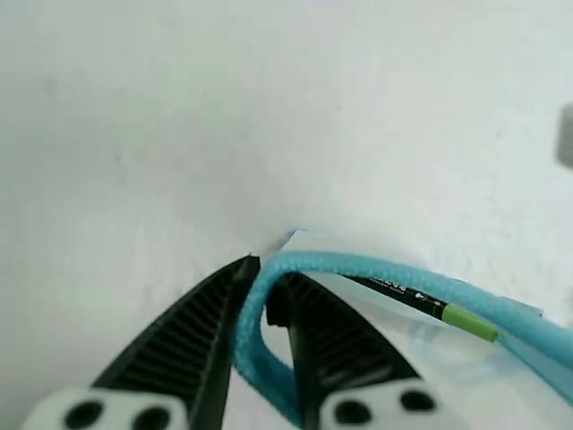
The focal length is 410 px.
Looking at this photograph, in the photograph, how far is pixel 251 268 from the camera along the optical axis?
0.134 meters

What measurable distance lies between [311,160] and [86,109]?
0.495 feet

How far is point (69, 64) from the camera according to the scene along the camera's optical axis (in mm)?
265

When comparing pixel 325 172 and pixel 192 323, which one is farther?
pixel 325 172

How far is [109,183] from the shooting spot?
0.268m

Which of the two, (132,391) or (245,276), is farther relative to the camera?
(245,276)

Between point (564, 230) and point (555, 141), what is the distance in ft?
0.208

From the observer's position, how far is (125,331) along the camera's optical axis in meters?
0.270

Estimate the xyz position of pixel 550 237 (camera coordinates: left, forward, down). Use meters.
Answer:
(-0.194, 0.290, 0.020)

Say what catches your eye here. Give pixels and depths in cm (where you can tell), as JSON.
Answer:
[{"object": "table", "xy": [179, 107], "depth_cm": 27.0}, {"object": "pen", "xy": [408, 290]}]

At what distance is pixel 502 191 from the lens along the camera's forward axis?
0.286 m

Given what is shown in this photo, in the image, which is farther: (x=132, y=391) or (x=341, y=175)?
(x=341, y=175)

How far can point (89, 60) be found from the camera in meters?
0.265

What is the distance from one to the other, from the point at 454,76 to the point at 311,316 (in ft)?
0.796

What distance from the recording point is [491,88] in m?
0.284

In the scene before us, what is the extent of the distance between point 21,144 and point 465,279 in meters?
0.310

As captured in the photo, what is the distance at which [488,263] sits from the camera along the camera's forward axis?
287 mm

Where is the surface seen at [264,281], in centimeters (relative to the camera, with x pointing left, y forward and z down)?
(0.4, 12.6, 2.2)
